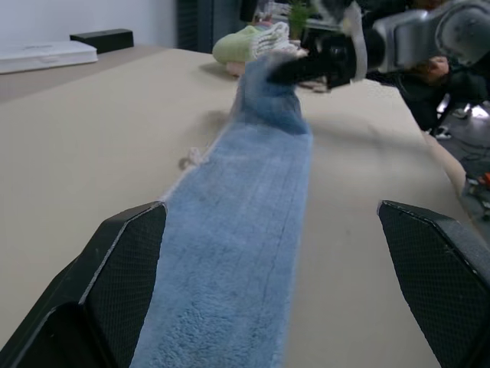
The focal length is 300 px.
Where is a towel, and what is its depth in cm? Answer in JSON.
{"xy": [218, 310], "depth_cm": 17.0}
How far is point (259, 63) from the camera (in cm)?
39.1
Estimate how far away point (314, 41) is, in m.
0.365
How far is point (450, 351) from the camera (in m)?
0.066
